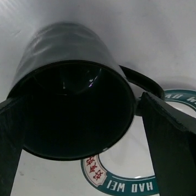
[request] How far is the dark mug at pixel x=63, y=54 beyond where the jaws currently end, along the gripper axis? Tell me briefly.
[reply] 1.6 centimetres ahead.
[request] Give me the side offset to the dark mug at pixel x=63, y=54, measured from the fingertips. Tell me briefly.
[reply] Roughly 1.4 centimetres left.
